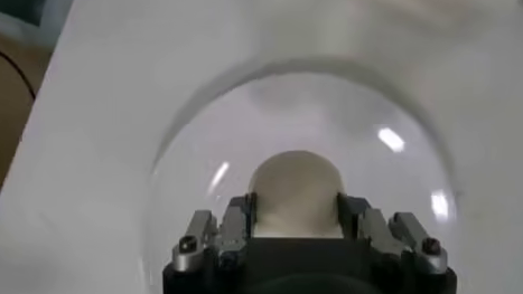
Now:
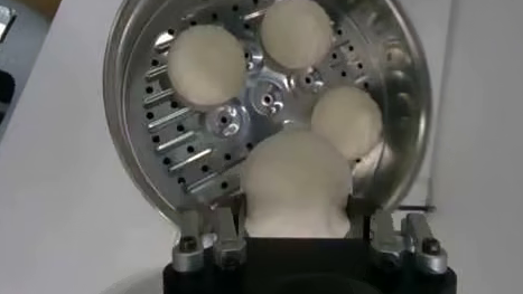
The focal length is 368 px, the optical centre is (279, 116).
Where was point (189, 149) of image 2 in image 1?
out of view
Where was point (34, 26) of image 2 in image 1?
out of view
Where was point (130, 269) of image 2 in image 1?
[264, 51]
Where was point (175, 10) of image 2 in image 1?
out of view
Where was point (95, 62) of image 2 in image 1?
out of view
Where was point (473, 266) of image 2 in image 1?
out of view
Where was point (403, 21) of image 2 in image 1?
out of view
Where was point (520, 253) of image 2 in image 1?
out of view
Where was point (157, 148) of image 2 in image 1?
out of view
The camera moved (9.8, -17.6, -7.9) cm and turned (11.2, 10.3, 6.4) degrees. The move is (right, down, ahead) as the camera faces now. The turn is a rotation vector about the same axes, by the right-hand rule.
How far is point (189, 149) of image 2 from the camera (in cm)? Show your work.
Match in image 1: out of view, so can't triangulate
Depth ≈ 35.5 cm
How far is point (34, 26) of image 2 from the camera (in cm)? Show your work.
Match in image 1: out of view, so can't triangulate
Depth ≈ 93.9 cm
